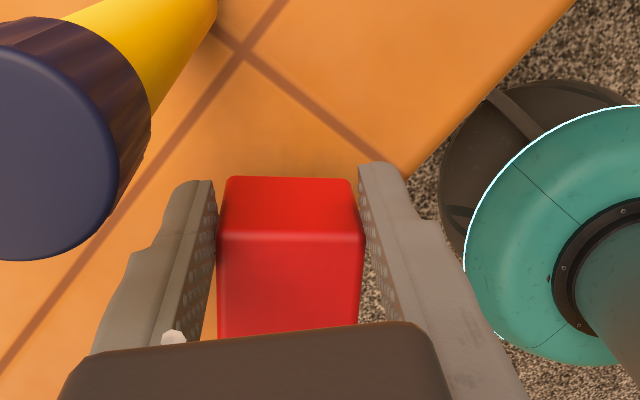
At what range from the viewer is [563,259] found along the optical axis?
0.668 meters

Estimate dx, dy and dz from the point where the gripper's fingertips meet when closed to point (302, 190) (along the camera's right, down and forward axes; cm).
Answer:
(0.4, -0.2, 0.6)

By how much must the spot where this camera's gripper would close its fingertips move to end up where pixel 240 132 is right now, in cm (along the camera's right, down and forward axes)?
(-2.1, -2.5, 5.2)

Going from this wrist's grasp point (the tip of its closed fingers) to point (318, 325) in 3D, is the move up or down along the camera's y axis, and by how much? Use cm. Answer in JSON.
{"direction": "down", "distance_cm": 3.6}

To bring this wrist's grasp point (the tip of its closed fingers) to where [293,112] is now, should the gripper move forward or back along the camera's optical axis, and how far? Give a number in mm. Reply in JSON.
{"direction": "forward", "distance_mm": 50}

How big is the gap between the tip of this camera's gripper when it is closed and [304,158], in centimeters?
6.1

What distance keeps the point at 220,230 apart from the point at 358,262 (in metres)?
0.037

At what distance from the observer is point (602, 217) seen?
0.648m

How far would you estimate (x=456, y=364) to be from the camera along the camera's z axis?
8.9 cm

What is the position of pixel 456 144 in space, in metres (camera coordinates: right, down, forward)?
(0.203, -0.083, 0.864)

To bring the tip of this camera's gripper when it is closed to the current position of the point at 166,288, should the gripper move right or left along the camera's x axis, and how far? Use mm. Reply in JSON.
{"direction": "left", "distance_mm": 21}

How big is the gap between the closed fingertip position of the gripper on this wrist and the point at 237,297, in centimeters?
3.2

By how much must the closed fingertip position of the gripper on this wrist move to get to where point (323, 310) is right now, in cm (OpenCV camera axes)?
(1.0, 3.1, -0.8)

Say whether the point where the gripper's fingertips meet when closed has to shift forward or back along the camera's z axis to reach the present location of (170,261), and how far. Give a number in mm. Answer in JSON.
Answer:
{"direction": "back", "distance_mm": 44}

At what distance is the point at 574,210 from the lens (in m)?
0.653

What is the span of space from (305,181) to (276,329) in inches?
1.83

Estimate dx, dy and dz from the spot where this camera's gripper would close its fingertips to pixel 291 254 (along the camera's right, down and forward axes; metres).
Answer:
(0.002, 0.015, -0.016)

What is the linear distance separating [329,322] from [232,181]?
5.2 centimetres

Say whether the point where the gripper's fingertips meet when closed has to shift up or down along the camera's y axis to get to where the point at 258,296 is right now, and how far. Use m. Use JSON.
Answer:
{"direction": "down", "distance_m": 0.027}

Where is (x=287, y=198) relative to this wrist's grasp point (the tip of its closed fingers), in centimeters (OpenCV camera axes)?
(0.0, 0.0, 0.0)
